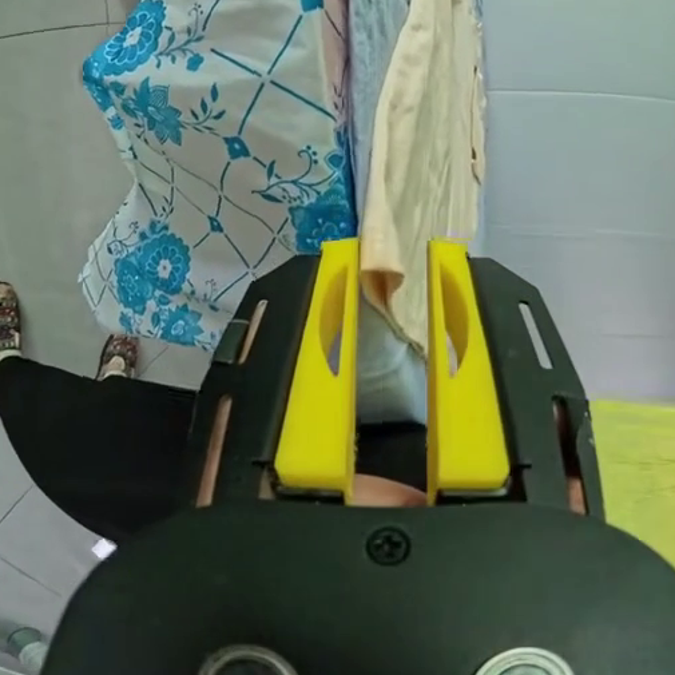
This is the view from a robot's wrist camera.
Please report the distance between the lens and the point at column 159, row 6. No need to be exact.
=> Roughly 6 inches.
What distance separates the point at column 652, row 338 from the point at column 670, row 265? No need to be exact.
=> Roughly 18 inches.
Is the separation between the point at column 670, row 265 and the camera under 38 inches?
=> No.
what depth is the point at column 153, row 74 at
No need to be exact.
=> Roughly 6 inches.
